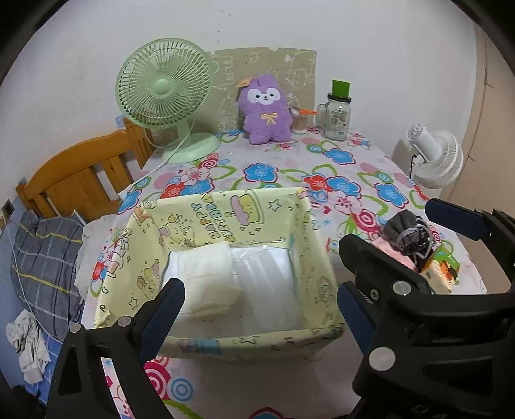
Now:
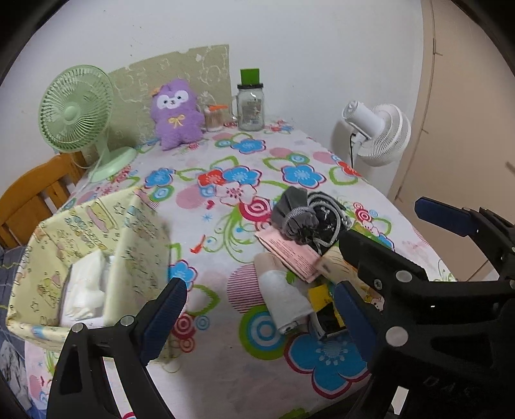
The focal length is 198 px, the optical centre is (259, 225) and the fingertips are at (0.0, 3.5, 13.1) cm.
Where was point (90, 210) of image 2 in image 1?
[236, 200]
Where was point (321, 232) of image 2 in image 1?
[419, 247]
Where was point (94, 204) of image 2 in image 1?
[243, 195]
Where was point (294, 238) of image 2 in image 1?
[403, 250]
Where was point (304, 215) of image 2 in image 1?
[415, 234]
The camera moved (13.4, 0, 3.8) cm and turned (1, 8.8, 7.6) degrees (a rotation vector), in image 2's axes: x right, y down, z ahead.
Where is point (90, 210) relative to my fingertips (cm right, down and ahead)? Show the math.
Match in image 1: (236, 200)
Lens distortion: too large to triangulate
Depth by eye ~ 16.4 cm
Right of the camera ~ -19.2 cm
Down from the camera ~ -1.7 cm
From the fingertips = (right, down, depth) - fingertips = (-19.2, -1.7, 16.4) - (0.0, 3.5, 13.1) = (-19.2, -5.2, 3.3) cm
Between the fingers? no
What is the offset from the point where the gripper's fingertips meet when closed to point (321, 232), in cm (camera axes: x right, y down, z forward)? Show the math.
Match in image 1: (419, 247)
Lens distortion: too large to triangulate
Depth by eye ~ 21.8 cm
Right of the camera ~ 7.1 cm
Down from the camera ~ 0.8 cm
From the fingertips = (right, down, depth) - fingertips = (7.1, 0.8, 21.8) - (0.0, 3.5, 13.1) = (7.1, -2.7, 8.7) cm
Between the fingers? no
